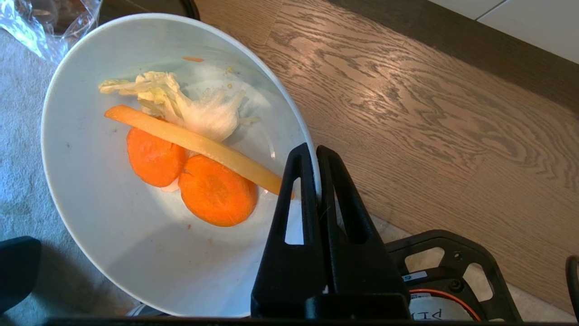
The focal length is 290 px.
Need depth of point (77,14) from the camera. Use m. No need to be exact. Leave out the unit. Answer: 0.51
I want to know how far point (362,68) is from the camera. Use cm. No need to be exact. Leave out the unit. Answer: 73
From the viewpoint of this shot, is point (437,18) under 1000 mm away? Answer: yes
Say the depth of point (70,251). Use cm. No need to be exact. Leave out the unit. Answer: 96
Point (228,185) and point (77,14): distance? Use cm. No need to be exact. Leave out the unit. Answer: 57
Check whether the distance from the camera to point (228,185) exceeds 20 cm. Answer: no
